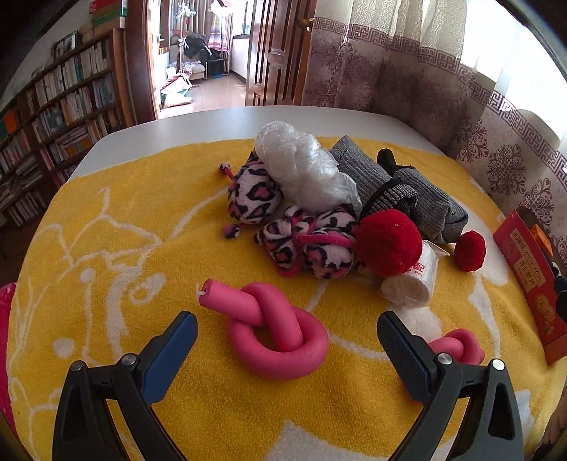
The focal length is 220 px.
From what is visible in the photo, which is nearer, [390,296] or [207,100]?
[390,296]

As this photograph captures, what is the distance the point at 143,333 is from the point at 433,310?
21.7 cm

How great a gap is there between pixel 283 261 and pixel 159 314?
0.09m

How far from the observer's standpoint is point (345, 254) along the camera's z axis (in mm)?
122

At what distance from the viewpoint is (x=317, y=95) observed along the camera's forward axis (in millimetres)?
625

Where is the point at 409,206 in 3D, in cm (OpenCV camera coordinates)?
(8.6, -3.0, 13.3)

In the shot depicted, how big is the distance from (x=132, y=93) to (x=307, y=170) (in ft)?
5.29

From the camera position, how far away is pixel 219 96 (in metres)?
2.37

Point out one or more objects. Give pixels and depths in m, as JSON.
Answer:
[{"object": "white wrapped roll", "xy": [415, 284], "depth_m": 0.121}, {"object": "yellow towel", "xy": [106, 284], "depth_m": 0.126}, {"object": "big red pompom", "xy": [390, 241], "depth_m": 0.106}, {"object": "crumpled plastic bag", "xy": [301, 167], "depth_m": 0.132}, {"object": "knotted pink foam tube", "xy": [280, 337], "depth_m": 0.108}]

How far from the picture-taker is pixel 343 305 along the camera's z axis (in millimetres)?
143

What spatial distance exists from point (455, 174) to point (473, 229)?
0.17 meters

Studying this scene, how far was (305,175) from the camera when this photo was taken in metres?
0.13

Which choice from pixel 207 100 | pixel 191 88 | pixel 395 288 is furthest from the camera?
pixel 191 88

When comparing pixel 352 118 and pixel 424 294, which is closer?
pixel 424 294

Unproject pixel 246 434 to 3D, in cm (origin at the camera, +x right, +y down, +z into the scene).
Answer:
(-2.3, 10.3, 8.7)

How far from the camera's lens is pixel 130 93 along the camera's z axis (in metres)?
0.87

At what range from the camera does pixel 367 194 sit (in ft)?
0.46

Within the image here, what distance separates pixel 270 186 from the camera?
0.15m
